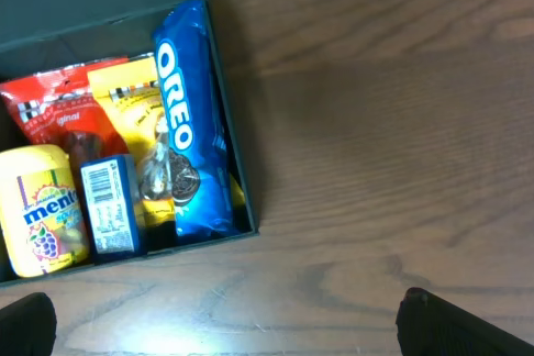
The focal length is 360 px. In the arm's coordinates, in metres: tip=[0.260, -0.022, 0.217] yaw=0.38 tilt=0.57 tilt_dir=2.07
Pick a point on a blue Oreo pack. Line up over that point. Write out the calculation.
Blue Oreo pack: at (198, 147)
Spot straight below the gripper: (244, 261)
Offset right in the picture: about -0.030 m
Offset up in the picture: about 0.082 m
Picture right, in the arm's axes = (cos(yaw), sin(yaw)) = (cos(0.38), sin(0.38)) = (0.929, 0.371)
Picture up, in the arm's axes = (-sin(yaw), cos(yaw)) = (-0.371, 0.929)
Move = offset right * picture right + offset up * picture up = -0.030 * (0.929, 0.371) + 0.082 * (-0.371, 0.929) = (-0.058, 0.065) m
Target = tip + move = (0.260, -0.022) + (-0.058, 0.065) = (0.202, 0.043) m
Distance to move = sqrt((-0.058)^2 + 0.065^2) = 0.087 m
Already lined up (within 0.02 m)? 0.087 >= 0.02, so no
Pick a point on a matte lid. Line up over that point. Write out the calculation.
Matte lid: at (18, 17)
Spot straight below the gripper: (244, 261)
Offset right in the picture: about -0.176 m
Offset up in the picture: about 0.192 m
Picture right, in the arm's axes = (cos(yaw), sin(yaw)) = (cos(0.38), sin(0.38)) = (0.929, 0.371)
Picture up, in the arm's axes = (-sin(yaw), cos(yaw)) = (-0.371, 0.929)
Move = offset right * picture right + offset up * picture up = -0.176 * (0.929, 0.371) + 0.192 * (-0.371, 0.929) = (-0.235, 0.113) m
Target = tip + move = (0.260, -0.022) + (-0.235, 0.113) = (0.025, 0.091) m
Distance to move = sqrt((-0.235)^2 + 0.113^2) = 0.261 m
Already lined up (within 0.02 m)? 0.261 >= 0.02, so no
